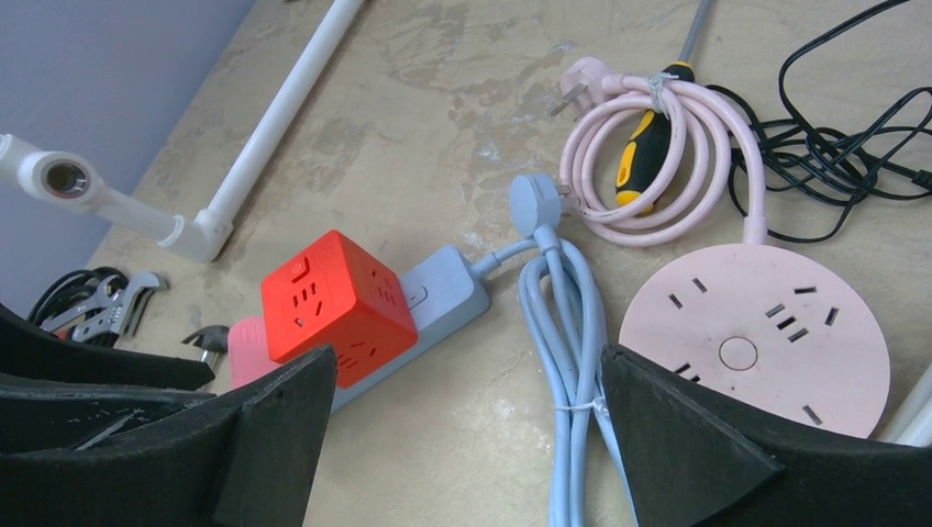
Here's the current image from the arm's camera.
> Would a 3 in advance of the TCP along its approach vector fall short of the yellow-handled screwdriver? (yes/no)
Yes
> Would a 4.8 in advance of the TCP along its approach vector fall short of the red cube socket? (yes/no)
No
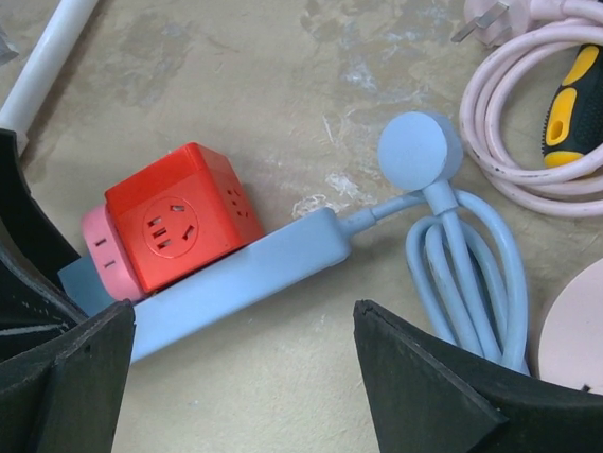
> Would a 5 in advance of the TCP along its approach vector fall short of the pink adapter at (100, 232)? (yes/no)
No
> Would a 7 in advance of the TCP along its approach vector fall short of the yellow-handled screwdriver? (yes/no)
No
